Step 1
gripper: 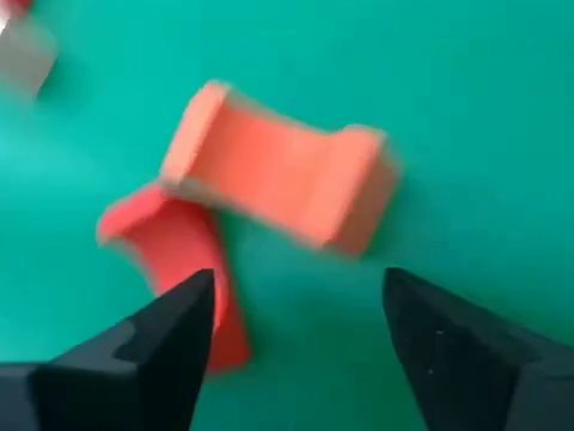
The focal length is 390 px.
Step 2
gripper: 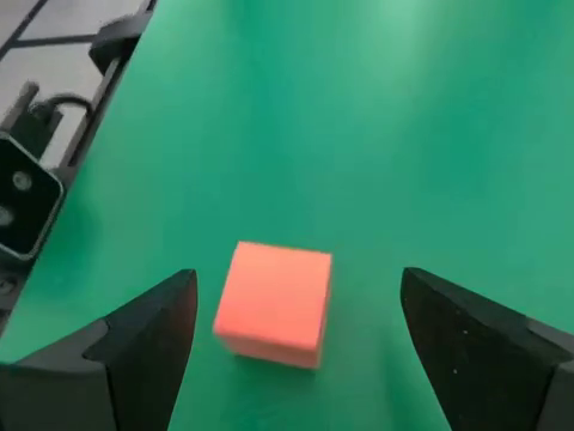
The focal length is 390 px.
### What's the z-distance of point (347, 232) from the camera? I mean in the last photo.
16.5 cm.

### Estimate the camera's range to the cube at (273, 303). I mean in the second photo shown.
12.6 cm.

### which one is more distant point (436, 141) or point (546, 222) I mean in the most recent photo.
Point (436, 141).

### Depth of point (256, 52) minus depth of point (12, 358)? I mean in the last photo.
8.9 cm.

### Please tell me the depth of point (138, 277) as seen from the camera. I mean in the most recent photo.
16.6 cm.

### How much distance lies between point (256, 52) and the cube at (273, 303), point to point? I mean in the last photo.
17.3 cm.

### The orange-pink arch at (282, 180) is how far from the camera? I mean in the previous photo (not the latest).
11.2 cm.

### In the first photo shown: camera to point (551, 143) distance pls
10.3 cm.

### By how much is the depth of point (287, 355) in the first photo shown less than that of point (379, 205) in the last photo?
4.6 cm.

